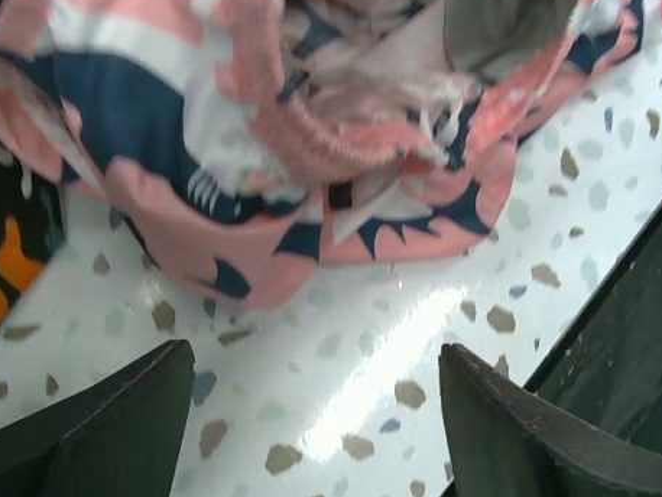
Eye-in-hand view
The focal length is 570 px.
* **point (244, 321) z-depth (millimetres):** 303
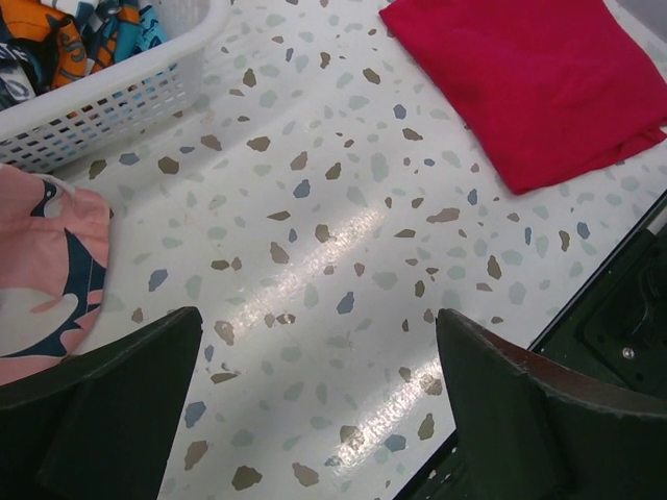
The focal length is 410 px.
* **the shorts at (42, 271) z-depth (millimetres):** 273
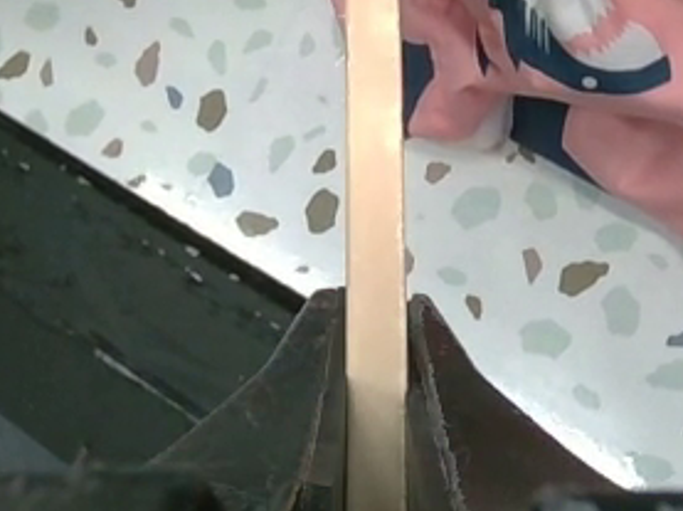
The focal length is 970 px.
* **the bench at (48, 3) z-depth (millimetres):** 468
